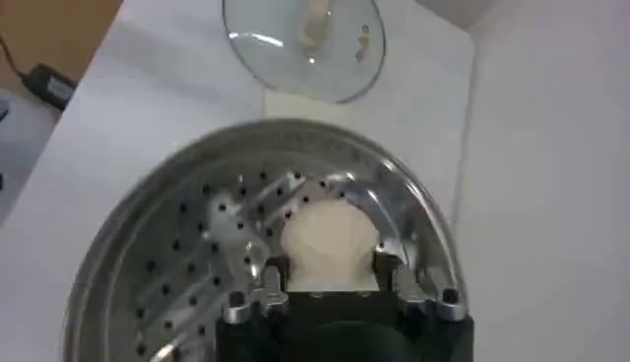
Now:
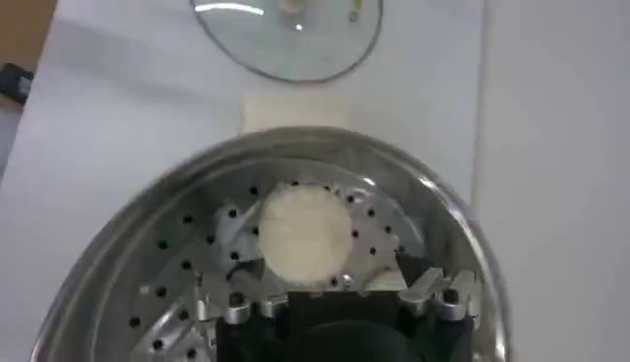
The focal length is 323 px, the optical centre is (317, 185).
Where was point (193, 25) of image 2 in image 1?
[225, 45]
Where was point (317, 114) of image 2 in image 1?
[323, 116]
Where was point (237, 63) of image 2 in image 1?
[257, 81]
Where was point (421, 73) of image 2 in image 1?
[414, 110]
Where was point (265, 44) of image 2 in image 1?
[283, 69]
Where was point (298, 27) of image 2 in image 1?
[311, 60]
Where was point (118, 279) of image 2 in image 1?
[145, 227]
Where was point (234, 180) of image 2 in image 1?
[249, 164]
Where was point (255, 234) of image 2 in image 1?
[260, 210]
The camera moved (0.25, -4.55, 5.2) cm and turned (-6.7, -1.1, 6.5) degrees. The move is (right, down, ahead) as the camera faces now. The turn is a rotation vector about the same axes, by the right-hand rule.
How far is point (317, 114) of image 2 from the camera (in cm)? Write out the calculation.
In image 1: (323, 116)
Lens distortion: small
Corrected for the turn = (323, 116) rotated by (6.7, 1.1, -6.5) degrees = (319, 75)
Disparity in y = 75 - 114 = -39 px
Pixels from centre = 75 - 185 = -110 px
Depth = (focal length * move down - pixels from centre * move ahead) / disparity = (323 * (-4.55) - (-110) * 5.2) / (-39) = (-1469.65 - (-572)) / (-39) = -897.65 / (-39) = 23.0 cm
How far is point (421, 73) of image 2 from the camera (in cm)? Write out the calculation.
In image 1: (414, 110)
Lens distortion: small
Corrected for the turn = (414, 110) rotated by (6.7, 1.1, -6.5) degrees = (413, 57)
Disparity in y = 57 - 73 = -16 px
Pixels from centre = 57 - 185 = -128 px
Depth = (focal length * move down - pixels from centre * move ahead) / disparity = (323 * (-4.55) - (-128) * 5.2) / (-16) = (-1469.65 - (-665.6)) / (-16) = -804.05 / (-16) = 50.3 cm
